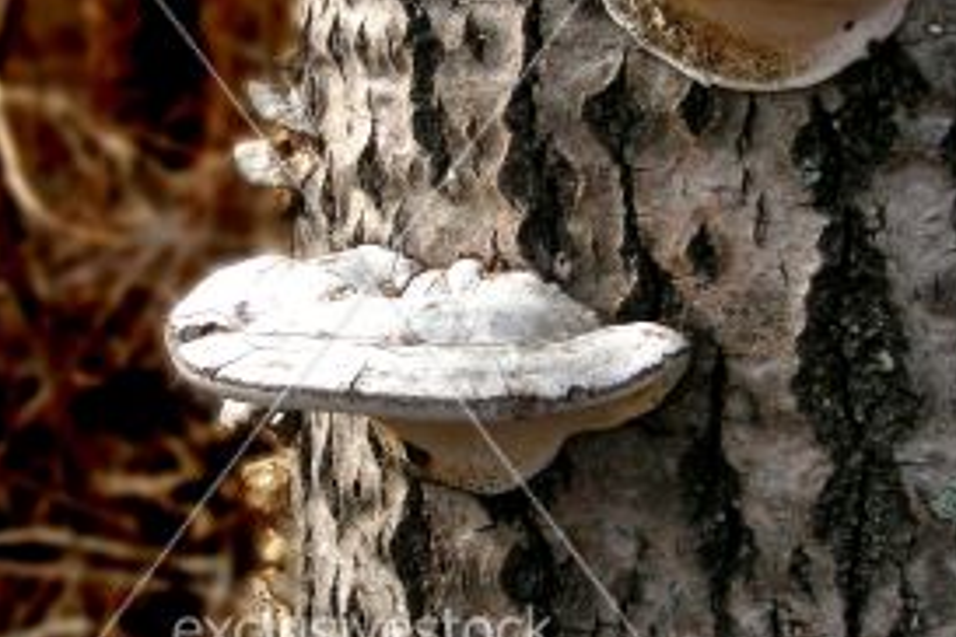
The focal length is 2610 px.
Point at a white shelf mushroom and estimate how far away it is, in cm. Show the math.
Location: (425, 355)
Edges: (169, 316), (667, 393)
Apparent span = sqrt((667 - 169)^2 + (393 - 316)^2) = 504 px
Physical span: about 10.5 cm
Distance = focal length * physical span / apparent span = 2610 * 10.5 / 504 = 54.4 cm
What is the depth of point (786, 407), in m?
0.559
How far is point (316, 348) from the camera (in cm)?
53.4
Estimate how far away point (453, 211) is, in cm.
58.9
